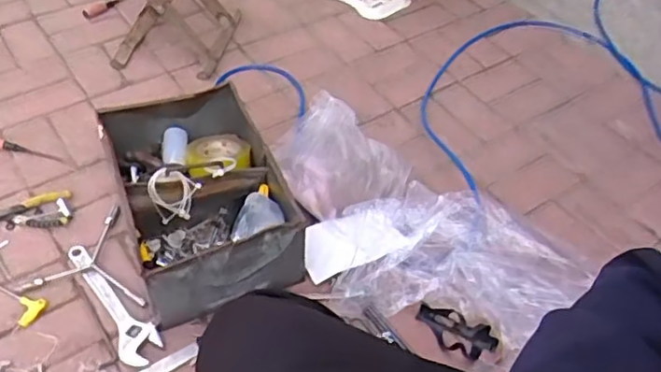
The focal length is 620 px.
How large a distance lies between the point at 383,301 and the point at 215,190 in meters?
0.362

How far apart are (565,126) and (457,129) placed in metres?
0.249

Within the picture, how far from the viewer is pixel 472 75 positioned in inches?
59.86

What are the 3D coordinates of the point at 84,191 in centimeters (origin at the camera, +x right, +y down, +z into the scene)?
(-48.7, 1.0, 123.0)

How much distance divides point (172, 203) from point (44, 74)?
0.611 metres

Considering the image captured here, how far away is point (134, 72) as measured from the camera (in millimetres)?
1484

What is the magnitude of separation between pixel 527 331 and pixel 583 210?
1.025 feet

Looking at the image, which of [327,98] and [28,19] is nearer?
[327,98]

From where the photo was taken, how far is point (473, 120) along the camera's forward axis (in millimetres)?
1423

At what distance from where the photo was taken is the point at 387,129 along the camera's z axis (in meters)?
1.394

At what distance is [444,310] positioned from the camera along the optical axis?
41.99 inches

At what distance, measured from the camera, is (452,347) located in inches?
39.54

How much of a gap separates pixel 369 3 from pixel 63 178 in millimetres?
929

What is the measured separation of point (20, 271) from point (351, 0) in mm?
1087

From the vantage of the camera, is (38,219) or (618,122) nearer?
(38,219)

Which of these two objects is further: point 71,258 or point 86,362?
point 71,258

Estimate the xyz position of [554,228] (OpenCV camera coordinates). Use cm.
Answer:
(41.3, 7.9, 114.9)

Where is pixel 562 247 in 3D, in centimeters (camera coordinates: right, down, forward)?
(41.7, 11.0, 111.8)

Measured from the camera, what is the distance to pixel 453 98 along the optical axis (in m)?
1.465

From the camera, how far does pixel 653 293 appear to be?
0.376m

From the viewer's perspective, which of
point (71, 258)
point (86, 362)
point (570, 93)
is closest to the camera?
point (86, 362)

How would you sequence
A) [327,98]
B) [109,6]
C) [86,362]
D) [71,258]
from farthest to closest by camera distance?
[109,6] → [327,98] → [71,258] → [86,362]

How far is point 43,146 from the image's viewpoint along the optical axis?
4.268 feet
